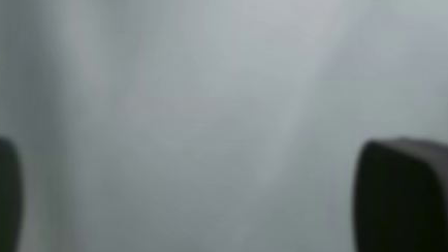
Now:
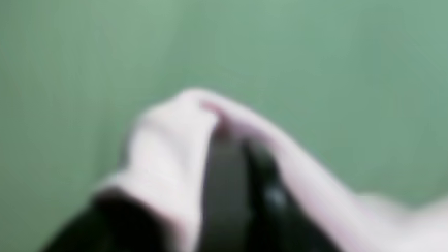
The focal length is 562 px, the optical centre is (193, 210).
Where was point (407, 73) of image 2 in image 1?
out of view
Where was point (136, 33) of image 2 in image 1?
[285, 103]
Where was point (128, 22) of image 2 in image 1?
[279, 95]
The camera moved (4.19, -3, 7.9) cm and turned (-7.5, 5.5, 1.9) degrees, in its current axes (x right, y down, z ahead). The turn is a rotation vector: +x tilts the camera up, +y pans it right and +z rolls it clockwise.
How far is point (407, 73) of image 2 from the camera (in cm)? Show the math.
Same point in image 1: out of view, so can't triangulate
Depth ≈ 30.2 cm
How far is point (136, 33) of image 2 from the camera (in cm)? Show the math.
Same point in image 1: (285, 103)
Lens distortion: small
With the camera's turn undone = (285, 103) rotated by (7.5, -5.5, -1.9) degrees = (228, 24)
Disparity in x = 228 - 136 = 92 px
Pixels from centre = 228 - 193 = 35 px
Depth = (focal length · move right - pixels from centre · move ahead) / disparity = (562 · 4.19 - 35 · 7.9) / 92 = (2354.78 - 276.5) / 92 = 2078.28 / 92 = 22.6 cm
